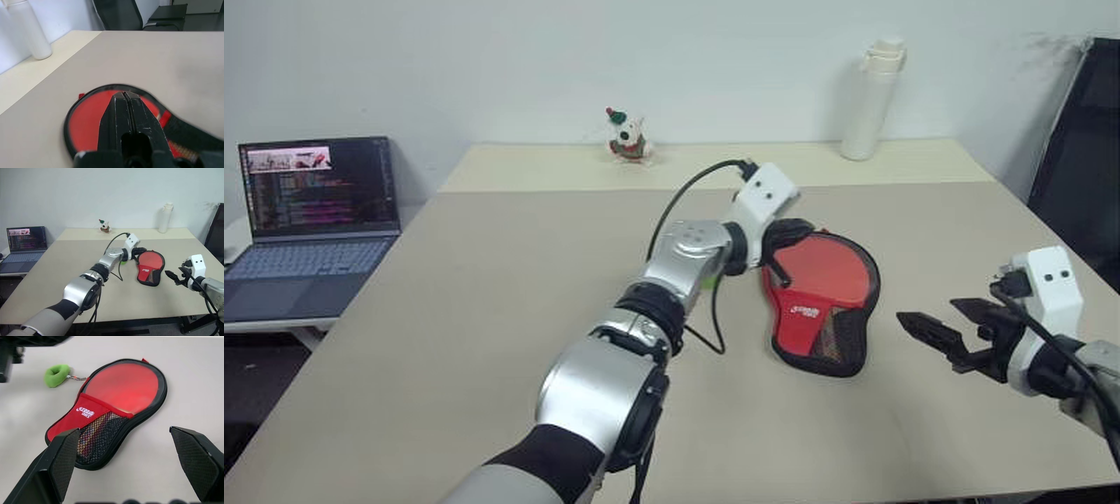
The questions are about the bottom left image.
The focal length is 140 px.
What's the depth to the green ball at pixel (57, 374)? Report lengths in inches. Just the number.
13.1

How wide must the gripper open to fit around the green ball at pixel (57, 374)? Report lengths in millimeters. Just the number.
71

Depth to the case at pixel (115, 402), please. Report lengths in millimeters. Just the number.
263

